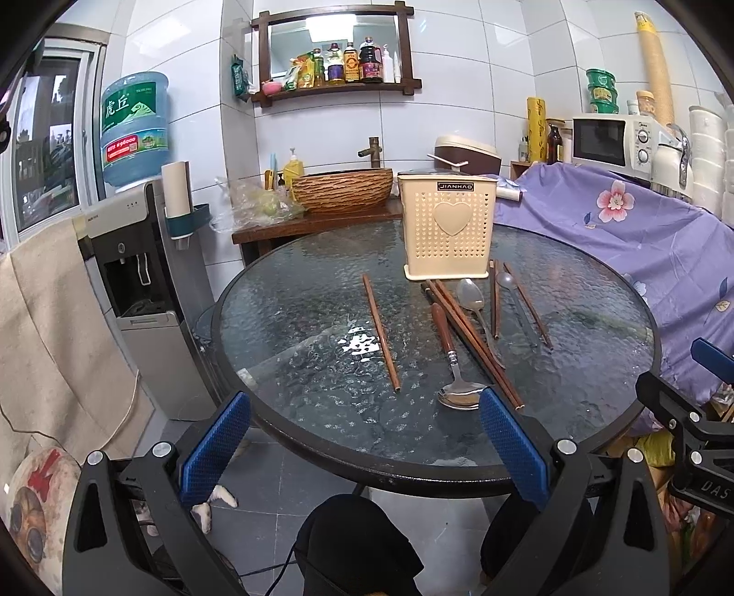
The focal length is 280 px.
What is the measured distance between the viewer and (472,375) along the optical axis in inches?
9.54

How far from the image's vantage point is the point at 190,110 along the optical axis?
26.27 inches

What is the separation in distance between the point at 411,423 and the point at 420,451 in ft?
0.090

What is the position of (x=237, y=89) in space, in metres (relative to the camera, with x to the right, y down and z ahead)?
(-0.489, -0.831, 0.738)

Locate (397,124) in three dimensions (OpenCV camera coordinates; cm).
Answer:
(14.7, -86.9, 112.0)

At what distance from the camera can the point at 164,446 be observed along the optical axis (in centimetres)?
6.2

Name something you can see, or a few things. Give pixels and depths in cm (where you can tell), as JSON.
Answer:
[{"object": "water dispenser", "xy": [137, 275]}, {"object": "wooden-handled metal spoon", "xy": [443, 332], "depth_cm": 28.8}, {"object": "cream perforated utensil holder", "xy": [447, 231], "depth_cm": 38.4}, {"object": "round glass table", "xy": [293, 320]}, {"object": "woven basin", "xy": [341, 190], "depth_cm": 86.5}]

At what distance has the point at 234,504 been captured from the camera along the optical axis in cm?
69.4

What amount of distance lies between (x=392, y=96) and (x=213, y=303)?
48.40 inches

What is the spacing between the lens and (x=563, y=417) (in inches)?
7.12

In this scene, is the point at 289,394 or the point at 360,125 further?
the point at 360,125

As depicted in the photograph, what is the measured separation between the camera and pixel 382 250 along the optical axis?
572mm

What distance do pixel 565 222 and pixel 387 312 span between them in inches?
31.41

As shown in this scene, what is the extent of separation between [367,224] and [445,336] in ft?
1.874

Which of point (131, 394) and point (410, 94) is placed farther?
point (410, 94)

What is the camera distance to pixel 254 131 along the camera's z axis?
3.463 feet

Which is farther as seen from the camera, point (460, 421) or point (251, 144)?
point (251, 144)

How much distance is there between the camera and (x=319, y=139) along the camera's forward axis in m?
1.129
